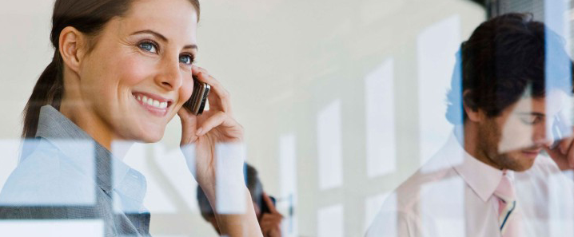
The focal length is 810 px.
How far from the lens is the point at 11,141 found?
140 centimetres

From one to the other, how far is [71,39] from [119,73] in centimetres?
11

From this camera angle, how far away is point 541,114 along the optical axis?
5.82 feet

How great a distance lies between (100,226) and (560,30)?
3.49 ft

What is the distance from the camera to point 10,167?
139 centimetres

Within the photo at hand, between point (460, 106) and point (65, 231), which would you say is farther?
point (460, 106)

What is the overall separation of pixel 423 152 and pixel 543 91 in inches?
12.4

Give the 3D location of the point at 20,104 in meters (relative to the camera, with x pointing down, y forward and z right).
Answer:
(-0.02, 1.41, -0.48)

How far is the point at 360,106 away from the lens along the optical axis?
5.27ft

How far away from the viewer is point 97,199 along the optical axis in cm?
138

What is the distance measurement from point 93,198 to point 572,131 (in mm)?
1028

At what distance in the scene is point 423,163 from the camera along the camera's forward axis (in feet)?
5.47

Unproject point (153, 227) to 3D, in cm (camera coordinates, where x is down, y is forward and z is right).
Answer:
(19, 143, -24)

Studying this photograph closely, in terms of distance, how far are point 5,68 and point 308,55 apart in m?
0.57

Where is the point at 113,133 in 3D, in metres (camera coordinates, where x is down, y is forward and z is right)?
(0.03, 1.42, -0.31)

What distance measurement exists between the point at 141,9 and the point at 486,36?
733 millimetres

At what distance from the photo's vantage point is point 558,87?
1.78 metres

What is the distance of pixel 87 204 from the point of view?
1.37 meters

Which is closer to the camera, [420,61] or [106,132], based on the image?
[106,132]

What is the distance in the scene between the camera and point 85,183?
1382 millimetres
